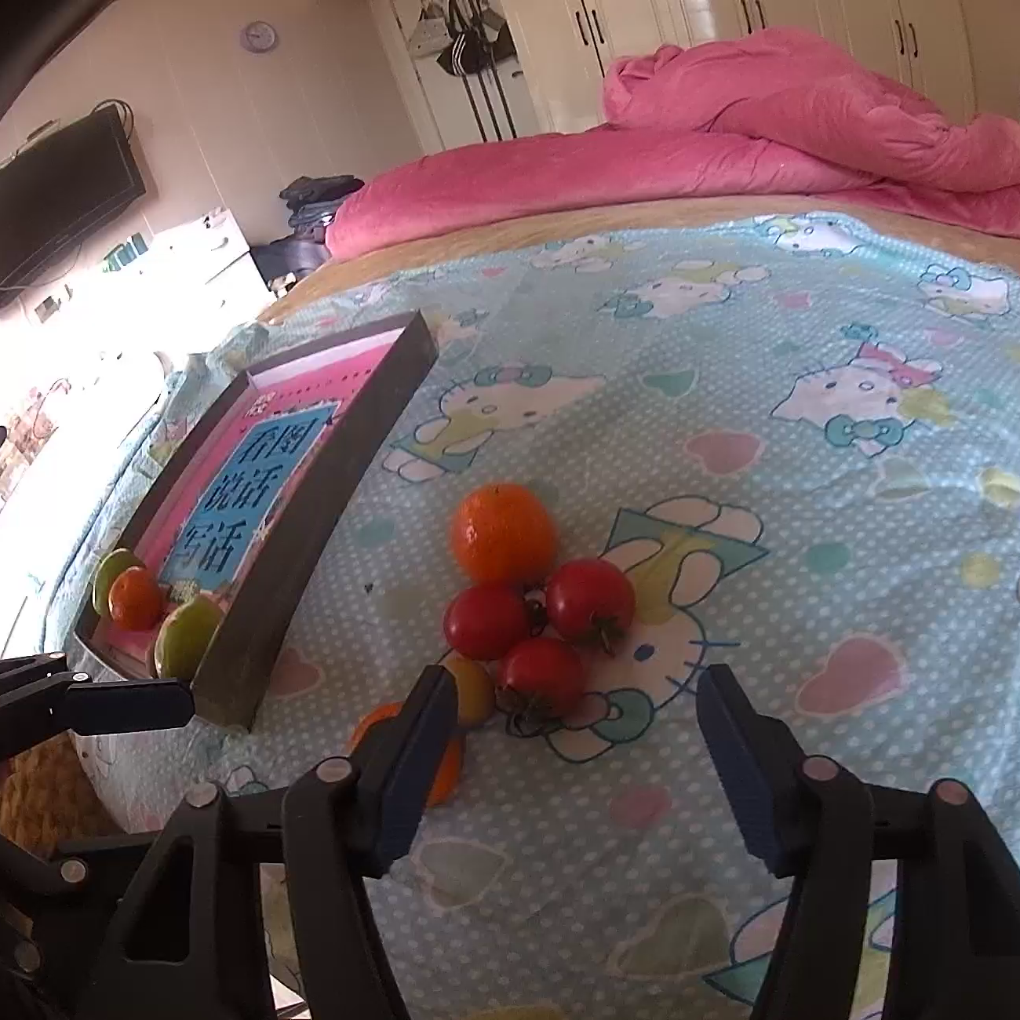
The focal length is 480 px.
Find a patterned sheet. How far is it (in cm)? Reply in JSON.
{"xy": [869, 476], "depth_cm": 18.2}
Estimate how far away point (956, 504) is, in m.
0.161
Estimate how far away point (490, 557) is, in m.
0.177
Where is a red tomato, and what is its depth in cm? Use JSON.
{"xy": [486, 621], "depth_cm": 16.4}
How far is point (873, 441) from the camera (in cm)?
19.3
